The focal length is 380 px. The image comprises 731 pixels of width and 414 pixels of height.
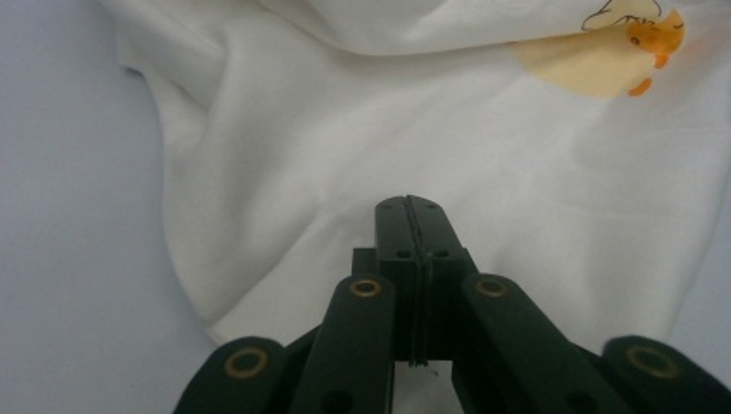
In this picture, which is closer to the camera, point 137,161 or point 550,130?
point 137,161

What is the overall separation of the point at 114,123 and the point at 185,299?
0.249ft

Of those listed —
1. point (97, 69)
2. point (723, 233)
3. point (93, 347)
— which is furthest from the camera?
point (97, 69)

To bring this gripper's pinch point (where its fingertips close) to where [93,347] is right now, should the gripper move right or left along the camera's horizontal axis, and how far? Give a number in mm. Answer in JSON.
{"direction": "left", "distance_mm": 77}

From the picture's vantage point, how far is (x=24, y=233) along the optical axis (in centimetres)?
10.4

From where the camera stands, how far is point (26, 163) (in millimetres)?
115

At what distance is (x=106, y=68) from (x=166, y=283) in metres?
0.095

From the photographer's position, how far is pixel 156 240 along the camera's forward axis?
104 millimetres

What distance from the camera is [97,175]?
11.6 cm

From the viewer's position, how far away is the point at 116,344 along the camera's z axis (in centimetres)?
9.2

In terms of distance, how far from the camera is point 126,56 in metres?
0.136

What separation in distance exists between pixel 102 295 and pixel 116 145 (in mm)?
51

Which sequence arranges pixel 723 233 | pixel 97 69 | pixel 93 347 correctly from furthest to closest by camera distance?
pixel 97 69
pixel 723 233
pixel 93 347

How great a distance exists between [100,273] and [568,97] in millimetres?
177

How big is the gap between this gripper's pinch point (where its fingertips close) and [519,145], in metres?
0.064

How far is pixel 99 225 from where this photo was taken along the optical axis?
0.353ft

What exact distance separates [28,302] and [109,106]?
6.9 cm

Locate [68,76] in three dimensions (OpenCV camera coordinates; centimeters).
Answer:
(-10.8, -4.7, 13.4)

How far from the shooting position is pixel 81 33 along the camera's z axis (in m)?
0.146

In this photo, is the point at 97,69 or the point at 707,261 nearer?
the point at 707,261

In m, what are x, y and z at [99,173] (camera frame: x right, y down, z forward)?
(-0.083, -0.011, 0.116)

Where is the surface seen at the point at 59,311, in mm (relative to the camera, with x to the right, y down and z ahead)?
(-78, 27, 95)

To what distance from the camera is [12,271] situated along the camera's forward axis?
9.9cm

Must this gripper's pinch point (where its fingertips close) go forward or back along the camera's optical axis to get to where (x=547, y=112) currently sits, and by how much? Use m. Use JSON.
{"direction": "forward", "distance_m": 0.042}

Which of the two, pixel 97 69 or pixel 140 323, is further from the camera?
pixel 97 69

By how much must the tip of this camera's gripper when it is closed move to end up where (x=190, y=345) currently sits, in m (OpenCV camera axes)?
(-0.054, 0.027, -0.020)

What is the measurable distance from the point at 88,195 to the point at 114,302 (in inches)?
1.44
